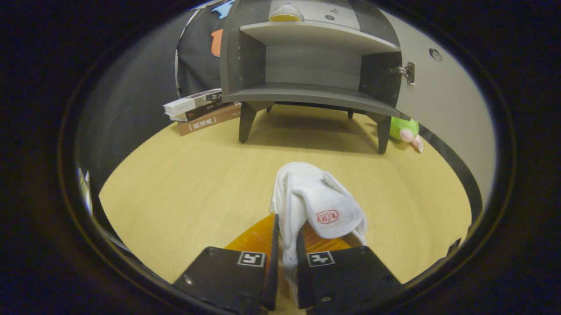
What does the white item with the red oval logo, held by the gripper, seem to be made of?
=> Soft fabric
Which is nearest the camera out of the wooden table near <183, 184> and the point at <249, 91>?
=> The wooden table near <183, 184>.
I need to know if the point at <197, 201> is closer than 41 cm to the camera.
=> Yep.
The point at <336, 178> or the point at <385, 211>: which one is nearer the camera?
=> The point at <385, 211>.
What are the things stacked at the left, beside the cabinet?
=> Books
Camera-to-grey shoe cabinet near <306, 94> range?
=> 24.6 cm.
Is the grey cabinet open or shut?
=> The grey cabinet is open.
